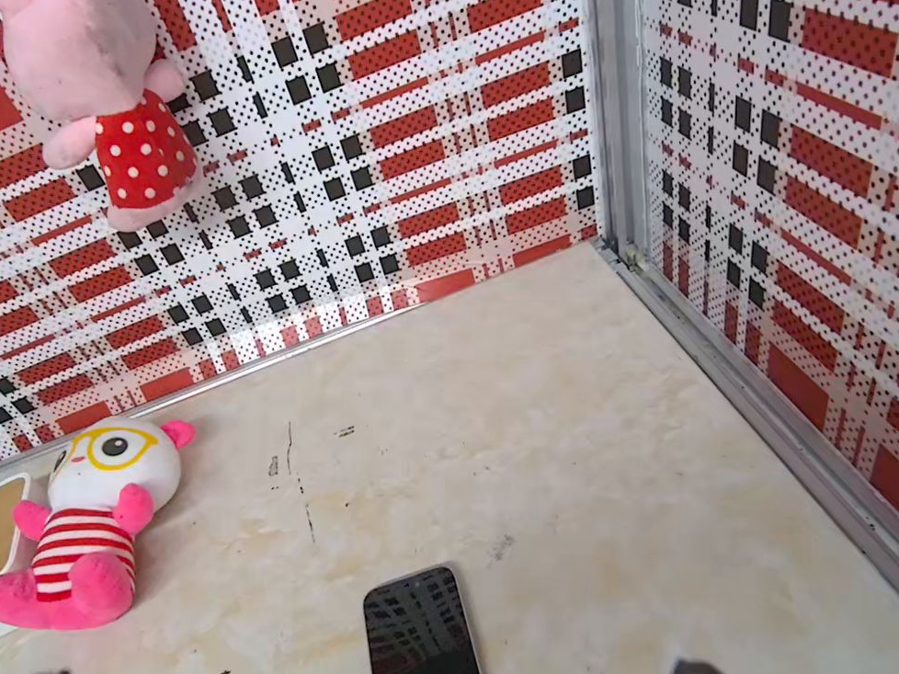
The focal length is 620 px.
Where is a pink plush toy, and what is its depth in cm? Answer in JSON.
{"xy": [77, 38], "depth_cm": 44.1}
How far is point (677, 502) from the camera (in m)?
0.436
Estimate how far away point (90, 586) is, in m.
0.469
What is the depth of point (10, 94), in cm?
55.0
